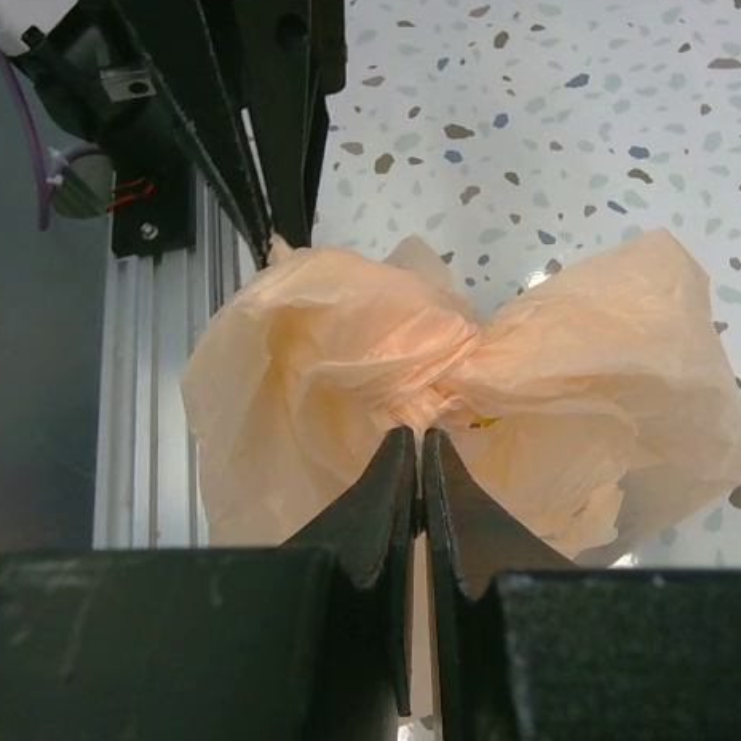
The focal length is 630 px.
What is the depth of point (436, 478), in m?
0.11
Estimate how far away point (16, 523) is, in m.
0.45
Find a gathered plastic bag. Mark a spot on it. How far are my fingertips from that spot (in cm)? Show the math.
Where the fingertips would meet: pixel (420, 444), depth ~ 14.9 cm
Gathered plastic bag: pixel (590, 406), depth ~ 15.6 cm
Forward = object depth - fingertip depth = 15.6 - 14.9 = 0.7 cm
Right of the fingertips ~ 4.2 cm
Down from the fingertips ~ -0.9 cm
Total distance = sqrt(forward**2 + right**2 + down**2) = sqrt(0.7**2 + 4.2**2 + (-0.9)**2) = 4.4 cm
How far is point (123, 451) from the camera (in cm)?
45.4
